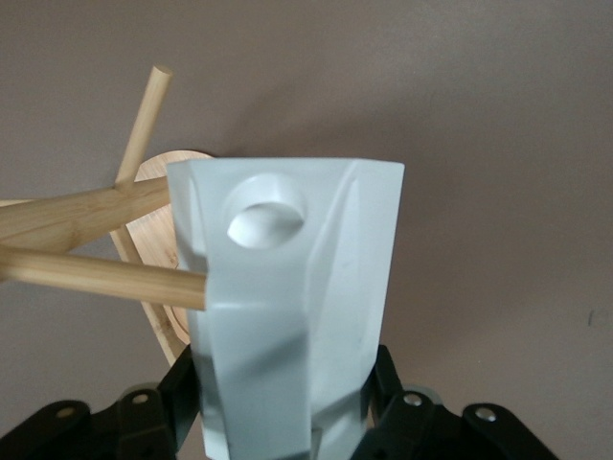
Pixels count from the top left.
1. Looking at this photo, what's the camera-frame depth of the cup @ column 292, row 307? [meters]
Approximately 0.092 m
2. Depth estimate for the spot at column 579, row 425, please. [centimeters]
Approximately 47.2 cm
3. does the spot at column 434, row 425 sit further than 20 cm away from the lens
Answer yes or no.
No
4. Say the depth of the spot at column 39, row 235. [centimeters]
Approximately 13.5 cm
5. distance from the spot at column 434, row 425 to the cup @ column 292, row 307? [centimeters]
Approximately 5.5 cm
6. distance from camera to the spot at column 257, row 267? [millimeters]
Approximately 97 mm
